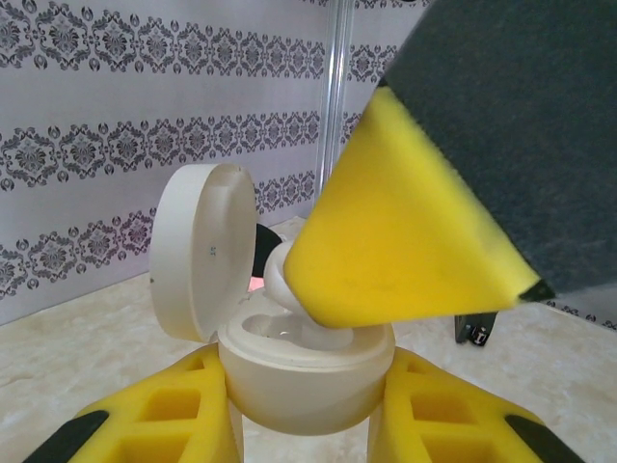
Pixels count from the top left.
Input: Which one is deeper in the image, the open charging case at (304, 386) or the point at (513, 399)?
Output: point at (513, 399)
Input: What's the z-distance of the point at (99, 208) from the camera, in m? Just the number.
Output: 0.531
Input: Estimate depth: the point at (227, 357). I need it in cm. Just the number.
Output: 7.5
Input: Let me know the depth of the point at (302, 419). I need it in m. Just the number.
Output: 0.070
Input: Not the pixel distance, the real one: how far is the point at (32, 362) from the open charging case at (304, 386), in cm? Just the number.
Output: 48.0
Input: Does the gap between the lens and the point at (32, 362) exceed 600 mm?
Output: no
